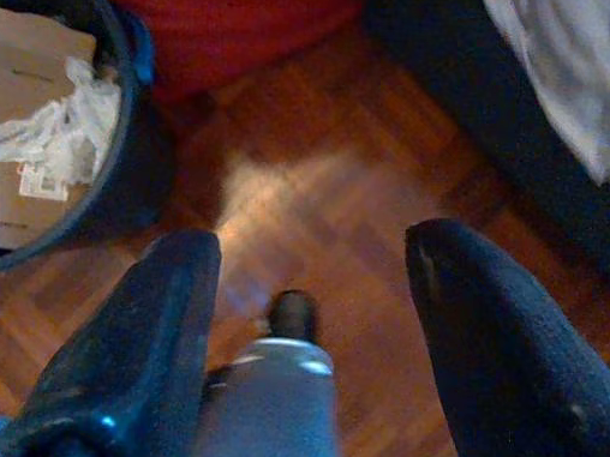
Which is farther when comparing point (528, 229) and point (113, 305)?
point (528, 229)

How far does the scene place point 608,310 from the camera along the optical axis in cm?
68.2

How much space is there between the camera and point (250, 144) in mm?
675

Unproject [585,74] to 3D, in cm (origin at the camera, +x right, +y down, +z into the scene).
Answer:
(24.4, -13.4, 41.6)

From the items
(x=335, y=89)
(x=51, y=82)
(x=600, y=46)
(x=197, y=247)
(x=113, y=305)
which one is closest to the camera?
(x=113, y=305)

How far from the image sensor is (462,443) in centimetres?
8.0

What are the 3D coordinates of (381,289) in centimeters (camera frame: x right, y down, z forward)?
(10.5, 8.6, 67.9)

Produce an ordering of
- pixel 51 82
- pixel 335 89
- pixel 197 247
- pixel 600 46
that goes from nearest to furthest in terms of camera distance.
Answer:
pixel 197 247, pixel 600 46, pixel 51 82, pixel 335 89

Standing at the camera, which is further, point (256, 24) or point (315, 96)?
point (315, 96)

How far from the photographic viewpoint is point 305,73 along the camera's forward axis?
673 mm

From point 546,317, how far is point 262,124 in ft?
2.087

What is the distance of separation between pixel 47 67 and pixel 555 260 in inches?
26.87

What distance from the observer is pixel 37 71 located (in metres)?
0.499

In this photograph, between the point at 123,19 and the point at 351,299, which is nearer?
the point at 123,19

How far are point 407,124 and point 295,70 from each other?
174mm

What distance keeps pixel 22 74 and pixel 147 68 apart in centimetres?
18.0

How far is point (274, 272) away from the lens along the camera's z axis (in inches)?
26.80

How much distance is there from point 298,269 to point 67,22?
0.405 meters

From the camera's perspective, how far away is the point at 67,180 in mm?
529

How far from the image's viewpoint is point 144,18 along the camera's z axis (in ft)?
1.581

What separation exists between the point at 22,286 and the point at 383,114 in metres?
0.559

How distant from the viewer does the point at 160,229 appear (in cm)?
67.6

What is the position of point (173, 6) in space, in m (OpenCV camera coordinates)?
(-0.135, -0.226, 0.484)
